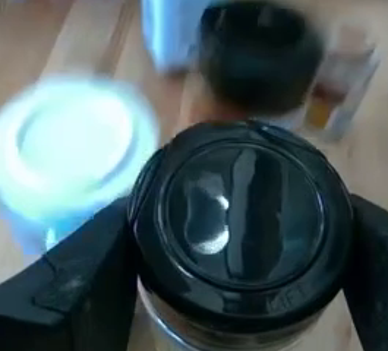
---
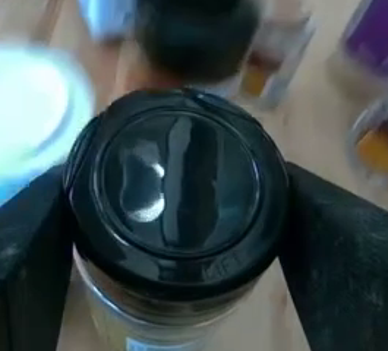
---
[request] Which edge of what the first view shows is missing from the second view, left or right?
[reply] left
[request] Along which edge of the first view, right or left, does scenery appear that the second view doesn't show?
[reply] left
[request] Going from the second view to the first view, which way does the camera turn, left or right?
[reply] left
